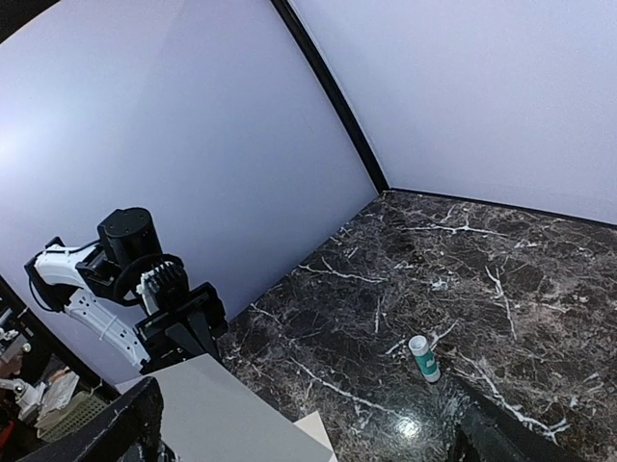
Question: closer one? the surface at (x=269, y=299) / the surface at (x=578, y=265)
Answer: the surface at (x=578, y=265)

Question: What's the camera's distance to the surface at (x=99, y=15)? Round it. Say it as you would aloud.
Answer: fifty-seven centimetres

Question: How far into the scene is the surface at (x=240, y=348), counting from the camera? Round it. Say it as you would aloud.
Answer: seventy-one centimetres

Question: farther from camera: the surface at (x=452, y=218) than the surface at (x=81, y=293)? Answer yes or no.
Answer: yes

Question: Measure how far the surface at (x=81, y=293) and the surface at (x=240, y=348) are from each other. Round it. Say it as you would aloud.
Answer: thirty-six centimetres

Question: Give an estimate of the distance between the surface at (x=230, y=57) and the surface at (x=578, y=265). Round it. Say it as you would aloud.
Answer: eighty-seven centimetres

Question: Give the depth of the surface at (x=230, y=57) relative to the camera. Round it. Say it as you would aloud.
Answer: seventy-five centimetres

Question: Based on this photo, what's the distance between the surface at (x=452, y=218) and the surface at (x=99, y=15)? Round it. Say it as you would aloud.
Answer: ninety-six centimetres

